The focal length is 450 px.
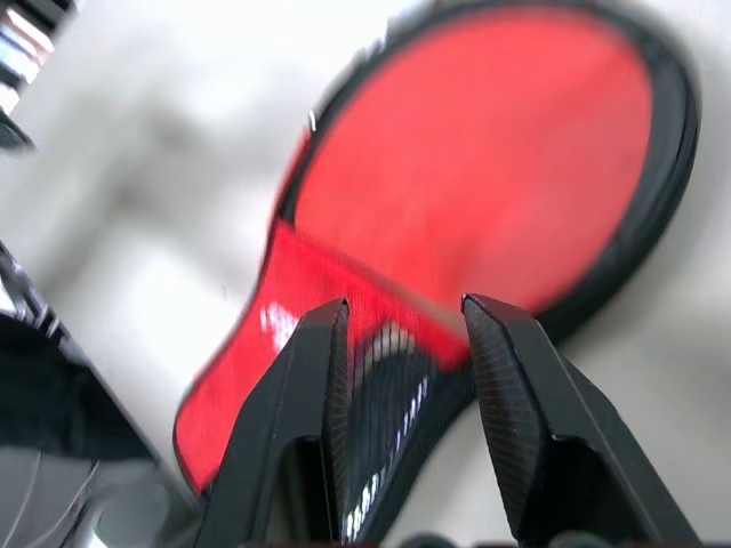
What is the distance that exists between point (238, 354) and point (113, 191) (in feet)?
0.749

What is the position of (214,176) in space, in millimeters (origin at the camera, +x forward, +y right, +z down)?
(306, -99, -67)

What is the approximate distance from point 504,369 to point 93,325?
1.062 ft

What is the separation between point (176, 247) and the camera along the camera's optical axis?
30.0cm

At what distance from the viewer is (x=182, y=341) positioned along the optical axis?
0.879 ft

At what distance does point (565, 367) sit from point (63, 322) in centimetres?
37.1

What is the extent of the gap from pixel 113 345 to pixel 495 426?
29.1cm

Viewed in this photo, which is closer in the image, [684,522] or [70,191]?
[684,522]

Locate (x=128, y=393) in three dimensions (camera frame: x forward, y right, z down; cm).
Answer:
(27.7, -14.3, 7.4)

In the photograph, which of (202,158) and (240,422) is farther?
(202,158)

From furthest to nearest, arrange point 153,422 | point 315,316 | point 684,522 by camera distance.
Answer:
point 153,422, point 315,316, point 684,522

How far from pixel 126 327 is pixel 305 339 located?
26.7cm

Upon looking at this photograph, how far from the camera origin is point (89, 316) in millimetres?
322

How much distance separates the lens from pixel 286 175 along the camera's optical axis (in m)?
0.246

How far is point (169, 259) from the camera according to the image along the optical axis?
0.981 feet

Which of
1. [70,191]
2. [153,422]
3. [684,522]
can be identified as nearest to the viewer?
[684,522]

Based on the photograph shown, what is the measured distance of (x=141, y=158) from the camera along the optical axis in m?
0.361

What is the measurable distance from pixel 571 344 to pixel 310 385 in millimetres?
118

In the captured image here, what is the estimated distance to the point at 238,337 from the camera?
0.737ft

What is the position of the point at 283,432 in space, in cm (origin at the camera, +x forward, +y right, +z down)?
(6.1, -1.0, 2.1)

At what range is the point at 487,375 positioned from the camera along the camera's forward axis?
0.270 feet

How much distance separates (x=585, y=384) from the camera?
0.219 feet

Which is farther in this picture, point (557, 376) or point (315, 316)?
point (315, 316)
